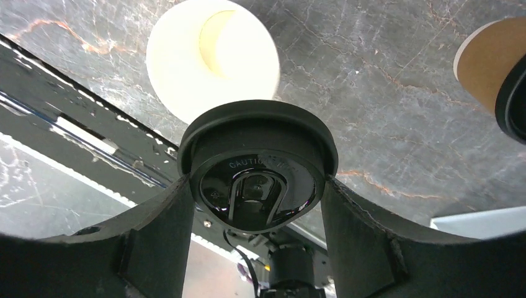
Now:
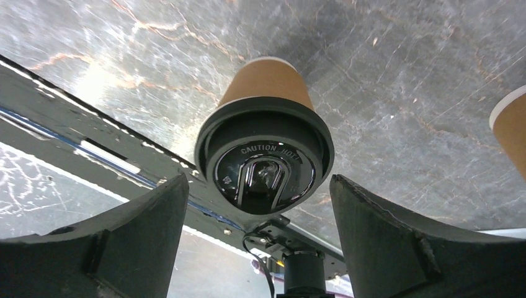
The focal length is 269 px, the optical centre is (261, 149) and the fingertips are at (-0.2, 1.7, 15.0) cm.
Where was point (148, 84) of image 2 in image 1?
[120, 48]
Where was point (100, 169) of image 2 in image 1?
[76, 149]
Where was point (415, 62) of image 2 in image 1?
[369, 9]
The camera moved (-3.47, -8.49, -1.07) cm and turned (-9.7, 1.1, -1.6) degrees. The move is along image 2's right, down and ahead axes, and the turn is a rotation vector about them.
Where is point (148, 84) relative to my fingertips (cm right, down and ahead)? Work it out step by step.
Match in image 1: (120, 48)
Lens distortion: small
With the camera's turn undone = (120, 48) rotated by (9.7, -1.1, 1.6) degrees = (105, -14)
Shift in y = -14 - 84 = -98 px
Pixels from centre = -14 - 149 = -163 px
Depth = (focal length × move down - pixels from centre × move ahead) / shift = (269 × (-8.49) - (-163) × (-1.07)) / (-98) = (-2283.81 - 174.41) / (-98) = -2458.22 / (-98) = 25.1 cm
Right of the camera ≈ -10.6 cm
Down from the camera ≈ -6.2 cm
From the fingertips = (right, down, depth) - fingertips = (-10.6, -6.2, 25.1) - (-0.2, 1.7, 15.0) = (-10.4, -7.9, 10.1) cm
Would closing now pinch that exact spot? no
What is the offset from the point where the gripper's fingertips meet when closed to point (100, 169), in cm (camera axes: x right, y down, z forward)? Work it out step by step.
Match in image 1: (76, 149)
Lens distortion: small
With the camera's turn undone = (76, 149) rotated by (9.7, -1.1, 1.6) degrees = (66, 97)
Shift in y = 97 - 169 = -72 px
Pixels from centre = 97 - 149 = -52 px
Depth = (focal length × move down - pixels from centre × move ahead) / shift = (269 × (-8.49) - (-52) × (-1.07)) / (-72) = (-2283.81 - 55.64) / (-72) = -2339.45 / (-72) = 32.5 cm
Right of the camera ≈ -19.6 cm
Down from the camera ≈ 2.3 cm
From the fingertips = (right, down, depth) - fingertips = (-19.6, 2.3, 32.5) - (-0.2, 1.7, 15.0) = (-19.4, 0.6, 17.5) cm
Would closing now pinch that exact spot? no
